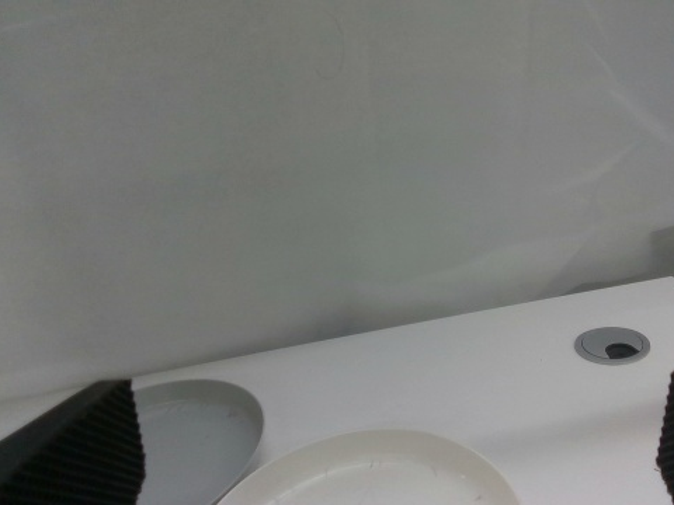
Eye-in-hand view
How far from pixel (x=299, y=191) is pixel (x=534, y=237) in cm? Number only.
23.9
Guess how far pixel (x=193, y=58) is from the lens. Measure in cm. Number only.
53.5
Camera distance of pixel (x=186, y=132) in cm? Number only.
55.4
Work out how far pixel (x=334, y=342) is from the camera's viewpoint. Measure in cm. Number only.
59.8
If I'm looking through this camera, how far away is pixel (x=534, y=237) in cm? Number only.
62.6
